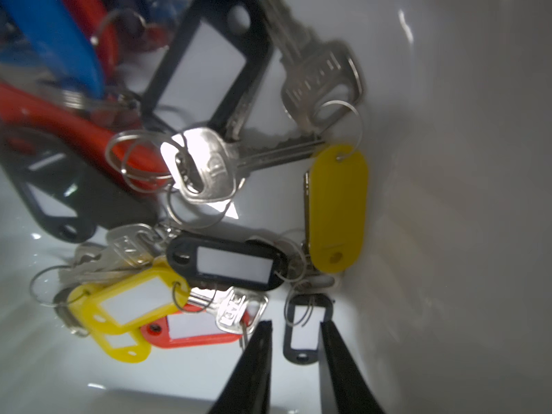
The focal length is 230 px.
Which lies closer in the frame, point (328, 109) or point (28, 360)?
point (328, 109)

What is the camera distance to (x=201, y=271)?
0.097 metres

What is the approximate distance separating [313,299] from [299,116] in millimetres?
76

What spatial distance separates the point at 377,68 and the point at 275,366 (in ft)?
0.465

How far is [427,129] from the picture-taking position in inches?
2.99

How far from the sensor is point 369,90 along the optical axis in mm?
72

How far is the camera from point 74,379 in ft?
0.428

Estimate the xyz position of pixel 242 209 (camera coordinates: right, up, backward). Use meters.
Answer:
(-0.013, -0.001, -0.092)

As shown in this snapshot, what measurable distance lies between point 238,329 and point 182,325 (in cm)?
2.7

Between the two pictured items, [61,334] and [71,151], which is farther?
[61,334]

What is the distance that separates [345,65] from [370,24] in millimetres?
12

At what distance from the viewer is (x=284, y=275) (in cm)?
10.0

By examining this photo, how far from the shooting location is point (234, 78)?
69 millimetres

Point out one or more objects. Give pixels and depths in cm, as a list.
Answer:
- keys (205, 168): 8.0 cm
- small black tag (305, 331): 11.9 cm

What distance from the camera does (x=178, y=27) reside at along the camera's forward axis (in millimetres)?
63

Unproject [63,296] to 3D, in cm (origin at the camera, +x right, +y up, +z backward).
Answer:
(-9.3, -3.7, -10.6)

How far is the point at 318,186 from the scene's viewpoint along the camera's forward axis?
0.083 meters
